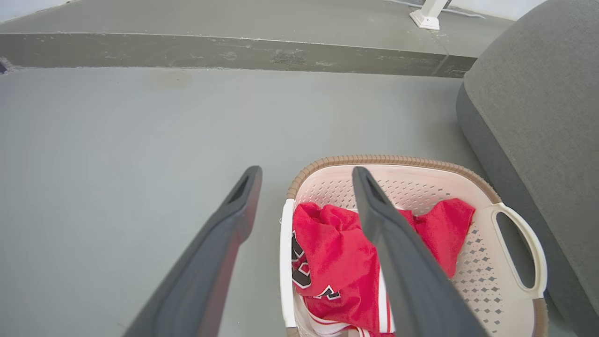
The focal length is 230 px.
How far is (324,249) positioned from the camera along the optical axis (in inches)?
10.34

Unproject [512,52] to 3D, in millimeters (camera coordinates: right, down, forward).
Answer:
(363, -186, 373)

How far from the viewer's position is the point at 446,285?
0.056 m

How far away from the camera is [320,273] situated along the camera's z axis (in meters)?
0.258

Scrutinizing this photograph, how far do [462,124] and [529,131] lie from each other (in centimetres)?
14.7

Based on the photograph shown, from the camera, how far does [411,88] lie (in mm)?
602

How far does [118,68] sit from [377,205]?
0.600 metres

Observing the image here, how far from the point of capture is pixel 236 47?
0.481m

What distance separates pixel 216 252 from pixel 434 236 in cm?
33.9

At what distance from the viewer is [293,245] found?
28.6 cm

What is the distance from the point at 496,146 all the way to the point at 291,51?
449 mm

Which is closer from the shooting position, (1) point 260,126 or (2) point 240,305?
(2) point 240,305

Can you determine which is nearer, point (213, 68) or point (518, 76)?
point (518, 76)

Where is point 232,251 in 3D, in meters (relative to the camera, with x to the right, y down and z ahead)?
(-0.022, 0.029, 0.074)

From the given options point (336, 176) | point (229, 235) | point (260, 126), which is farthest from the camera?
point (260, 126)

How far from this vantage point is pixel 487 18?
0.803 m

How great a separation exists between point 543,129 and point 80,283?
0.690 m

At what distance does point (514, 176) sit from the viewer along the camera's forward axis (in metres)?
0.379

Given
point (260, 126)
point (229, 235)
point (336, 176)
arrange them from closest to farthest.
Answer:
point (229, 235) < point (336, 176) < point (260, 126)

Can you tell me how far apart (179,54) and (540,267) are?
0.660 meters

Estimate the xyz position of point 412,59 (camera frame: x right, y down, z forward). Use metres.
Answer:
(0.292, -0.262, 0.584)

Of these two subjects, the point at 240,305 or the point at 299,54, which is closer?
the point at 240,305

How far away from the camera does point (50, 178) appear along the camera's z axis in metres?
0.338
